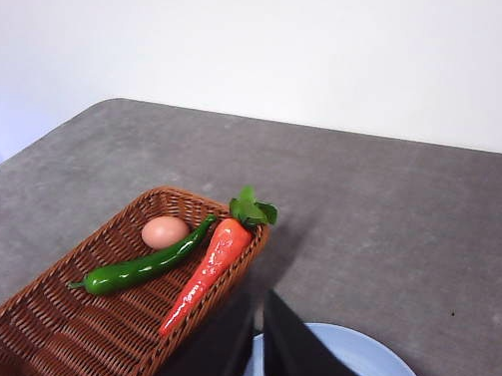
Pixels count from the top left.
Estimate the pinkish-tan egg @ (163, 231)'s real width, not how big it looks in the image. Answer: 2.0 inches
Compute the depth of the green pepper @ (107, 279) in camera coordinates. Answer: 19.4 inches
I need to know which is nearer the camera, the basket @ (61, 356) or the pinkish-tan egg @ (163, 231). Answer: the basket
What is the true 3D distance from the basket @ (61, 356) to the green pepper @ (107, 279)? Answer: 3.4 inches
